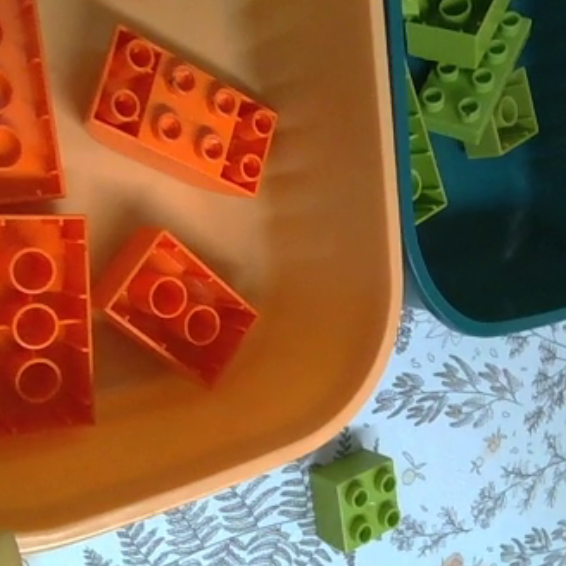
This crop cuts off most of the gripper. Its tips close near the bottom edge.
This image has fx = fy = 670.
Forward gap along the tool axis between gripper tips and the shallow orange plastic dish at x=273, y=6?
18.4 centimeters.
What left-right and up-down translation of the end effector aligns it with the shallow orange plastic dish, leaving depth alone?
0.5 centimeters left and 6.5 centimeters up.
